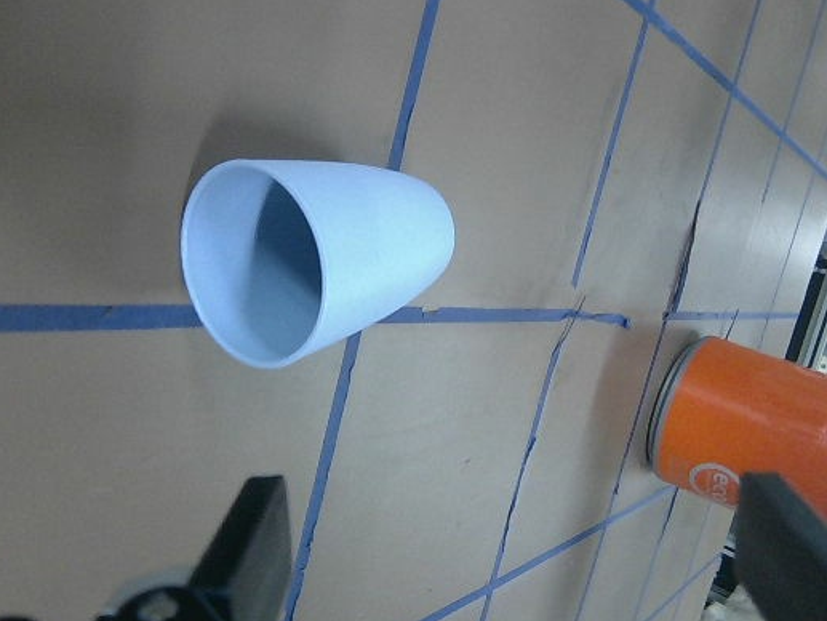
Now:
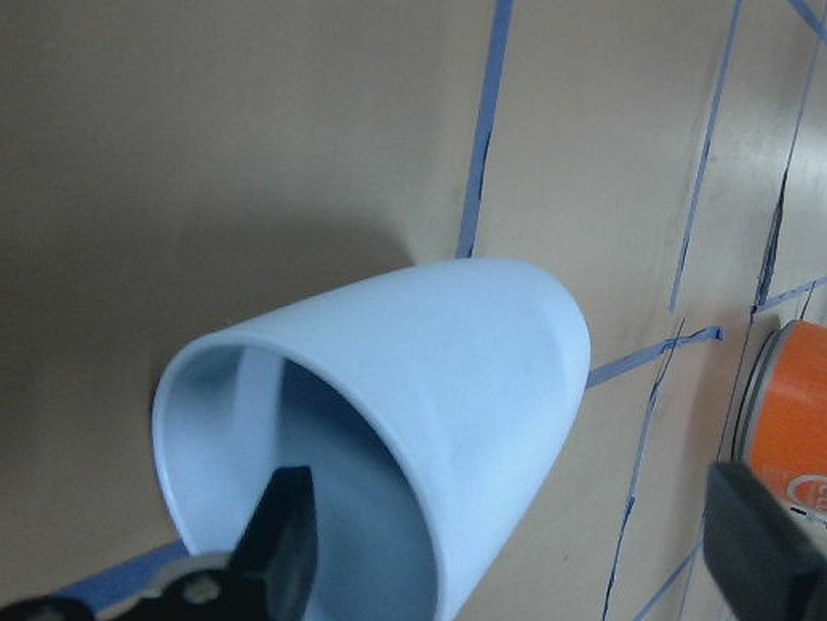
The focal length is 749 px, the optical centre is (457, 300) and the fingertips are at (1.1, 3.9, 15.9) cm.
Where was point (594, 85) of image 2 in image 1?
[499, 91]
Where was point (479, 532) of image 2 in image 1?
[349, 295]
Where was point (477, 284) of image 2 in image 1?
[384, 180]
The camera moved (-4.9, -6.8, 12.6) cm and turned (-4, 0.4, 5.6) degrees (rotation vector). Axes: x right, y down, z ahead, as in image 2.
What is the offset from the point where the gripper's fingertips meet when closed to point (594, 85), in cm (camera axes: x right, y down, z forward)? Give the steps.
In image 1: (499, 91)
Lens distortion: small
Without the rotation = (499, 91) rotated by (4, -0.4, -5.6) degrees = (471, 31)
Shift in x = 471 − 594 = -123 px
Pixels from centre = 471 − 457 = 14 px
Depth = (focal length × move right − pixels from centre × move ahead) ÷ shift = (749 × (-4.9) − 14 × 12.6) ÷ (-123) = (-3670.1 − 176.4) ÷ (-123) = -3846.5 ÷ (-123) = 31.3 cm
Right of the camera = (x − centre x) × depth ÷ focal length = (594 − 457) × 31.3 ÷ 749 = 5.7 cm
Down from the camera = (y − centre y) × depth ÷ focal length = (85 − 300) × 31.3 ÷ 749 = -9.0 cm
Offset = (right, down, depth) − fingertips = (5.7, -9.0, 31.3) − (1.1, 3.9, 15.9) = (4.6, -12.9, 15.4) cm
If I closed now, would that point be between the fingertips? no
